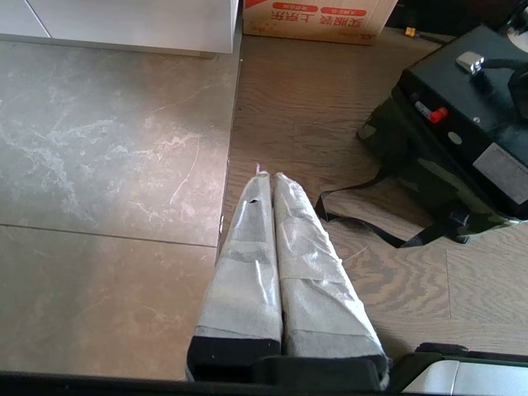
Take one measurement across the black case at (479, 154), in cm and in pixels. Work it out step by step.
Real size ≈ 29.8 cm
Opposite edges: (425, 56), (518, 222)
Apparent size = √((518 - 425)² + (222 - 56)²) = 190 px
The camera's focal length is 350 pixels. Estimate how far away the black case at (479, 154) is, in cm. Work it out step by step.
Distance from the camera = focal length × real size / apparent size = 350 × 29.8 / 190 = 54.9 cm
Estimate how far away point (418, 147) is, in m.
0.579
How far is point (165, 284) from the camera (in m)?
0.647
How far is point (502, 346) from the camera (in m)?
0.629
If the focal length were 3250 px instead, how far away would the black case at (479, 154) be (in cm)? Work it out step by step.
Distance from the camera = focal length × real size / apparent size = 3250 × 29.8 / 190 = 509.7 cm
